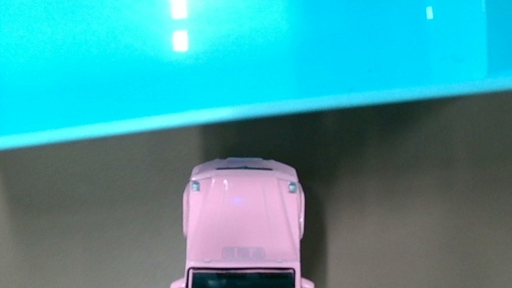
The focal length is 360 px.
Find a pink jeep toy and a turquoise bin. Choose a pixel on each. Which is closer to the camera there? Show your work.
Pink jeep toy: pixel (244, 204), depth: about 15.6 cm
Turquoise bin: pixel (89, 49), depth: about 20.9 cm
Comparison: 15.6 < 20.9
Answer: pink jeep toy
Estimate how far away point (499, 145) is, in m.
0.209
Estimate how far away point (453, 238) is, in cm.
21.5
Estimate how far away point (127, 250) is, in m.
0.221
